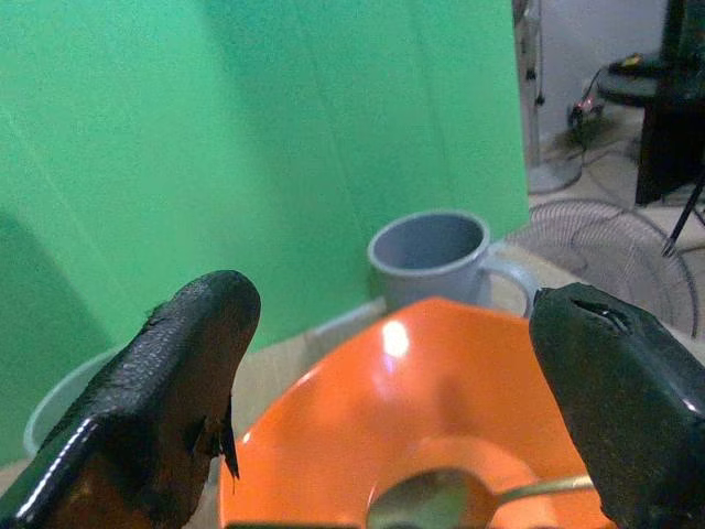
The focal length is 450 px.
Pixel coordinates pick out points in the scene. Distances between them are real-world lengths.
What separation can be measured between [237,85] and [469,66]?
0.175 metres

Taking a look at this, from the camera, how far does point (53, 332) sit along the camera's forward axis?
0.313 meters

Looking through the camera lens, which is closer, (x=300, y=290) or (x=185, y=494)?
(x=185, y=494)

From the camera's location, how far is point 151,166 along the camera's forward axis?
293mm

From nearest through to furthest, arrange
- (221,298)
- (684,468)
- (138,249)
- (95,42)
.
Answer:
1. (684,468)
2. (221,298)
3. (95,42)
4. (138,249)

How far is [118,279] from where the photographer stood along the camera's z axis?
315 mm

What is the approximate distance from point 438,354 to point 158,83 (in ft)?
0.784

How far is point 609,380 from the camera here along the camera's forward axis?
0.241ft

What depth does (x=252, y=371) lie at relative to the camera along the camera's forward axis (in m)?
0.378

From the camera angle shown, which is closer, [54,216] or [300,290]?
[54,216]

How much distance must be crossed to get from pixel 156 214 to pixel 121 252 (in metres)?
0.037

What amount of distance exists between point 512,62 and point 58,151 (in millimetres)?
329

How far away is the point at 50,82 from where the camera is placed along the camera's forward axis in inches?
10.03

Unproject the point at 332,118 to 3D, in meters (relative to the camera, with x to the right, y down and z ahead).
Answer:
(-0.018, -0.106, 0.322)

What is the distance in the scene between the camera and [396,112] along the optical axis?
1.105 feet

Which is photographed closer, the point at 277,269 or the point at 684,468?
the point at 684,468

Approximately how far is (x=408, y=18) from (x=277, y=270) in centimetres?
20.7

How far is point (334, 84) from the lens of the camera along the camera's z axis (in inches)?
12.30

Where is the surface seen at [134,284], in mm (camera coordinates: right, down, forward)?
(-159, 14, 321)

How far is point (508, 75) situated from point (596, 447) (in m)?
0.344

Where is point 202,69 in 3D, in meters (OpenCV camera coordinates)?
(-0.097, -0.123, 0.280)

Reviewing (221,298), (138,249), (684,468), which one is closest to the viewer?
(684,468)

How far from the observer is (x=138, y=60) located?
0.872 feet
